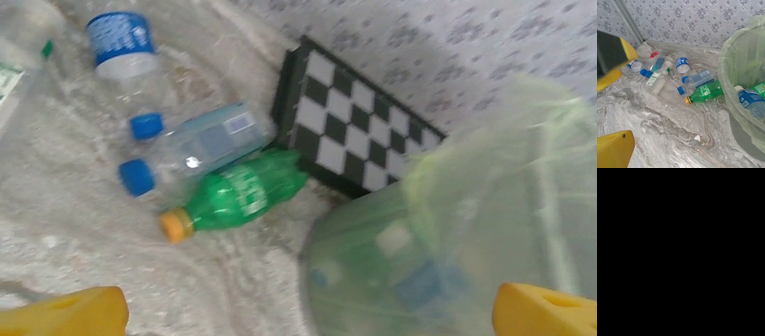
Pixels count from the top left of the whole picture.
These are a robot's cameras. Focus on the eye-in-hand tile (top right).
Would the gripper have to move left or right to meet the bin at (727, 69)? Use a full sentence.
Horizontally, the bin at (727, 69) is offset from the gripper to the right.

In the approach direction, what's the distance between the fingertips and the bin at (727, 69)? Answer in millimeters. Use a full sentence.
Only counting the approach direction, the bin at (727, 69) is forward of the fingertip plane by 155 millimeters.

